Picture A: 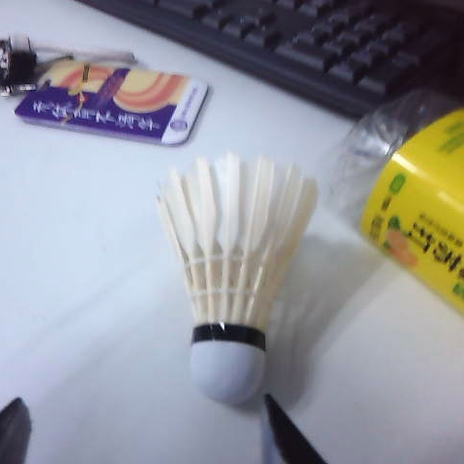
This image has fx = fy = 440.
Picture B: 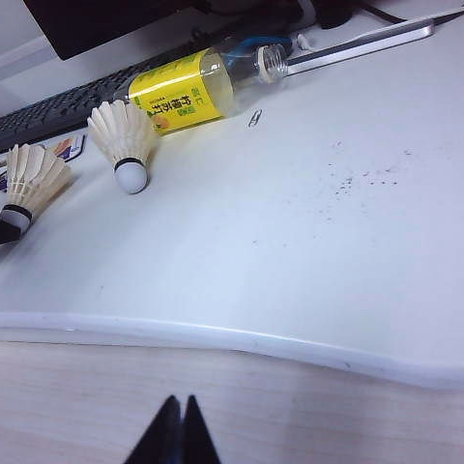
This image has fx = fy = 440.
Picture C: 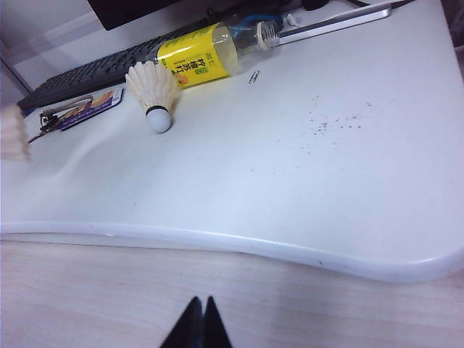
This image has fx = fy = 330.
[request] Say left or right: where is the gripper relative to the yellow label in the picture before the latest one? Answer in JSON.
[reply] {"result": "right"}
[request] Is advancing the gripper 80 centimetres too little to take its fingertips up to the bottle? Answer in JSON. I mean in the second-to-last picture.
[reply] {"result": false}
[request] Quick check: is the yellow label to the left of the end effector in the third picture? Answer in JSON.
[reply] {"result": true}
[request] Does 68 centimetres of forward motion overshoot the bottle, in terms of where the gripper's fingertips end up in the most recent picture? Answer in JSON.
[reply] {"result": true}
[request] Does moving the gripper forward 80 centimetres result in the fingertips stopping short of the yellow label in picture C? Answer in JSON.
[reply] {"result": false}
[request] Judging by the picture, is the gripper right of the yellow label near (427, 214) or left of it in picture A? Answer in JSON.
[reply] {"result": "left"}
